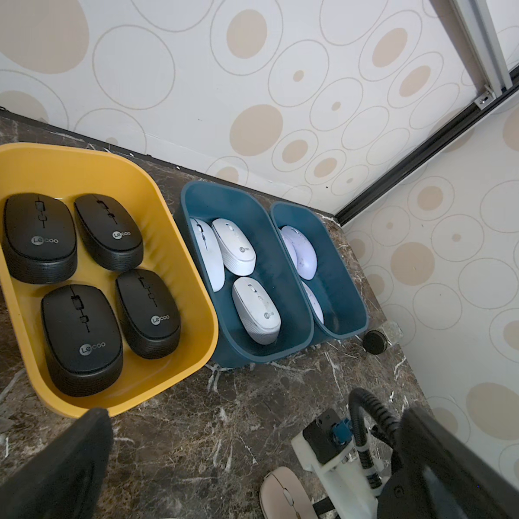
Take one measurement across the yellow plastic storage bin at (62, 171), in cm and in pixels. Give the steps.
Physical size ≈ 16.3 cm
Edge pixels: (4, 296), (183, 242)
Apparent size = √((183 - 4)² + (296 - 242)²) = 187 px
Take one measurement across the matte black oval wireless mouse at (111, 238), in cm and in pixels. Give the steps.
Physical size ≈ 9.2 cm
Edge pixels: (102, 195), (119, 271)
Apparent size = √((119 - 102)² + (271 - 195)²) = 78 px
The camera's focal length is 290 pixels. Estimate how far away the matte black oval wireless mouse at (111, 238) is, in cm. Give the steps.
Depth = focal length · physical size / apparent size = 290 · 9.2 / 78 = 34.2 cm
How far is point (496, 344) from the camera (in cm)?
61.0
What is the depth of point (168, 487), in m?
0.26
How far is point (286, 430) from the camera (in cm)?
37.2
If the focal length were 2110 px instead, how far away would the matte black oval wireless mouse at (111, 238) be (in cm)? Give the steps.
Depth = focal length · physical size / apparent size = 2110 · 9.2 / 78 = 248.9 cm
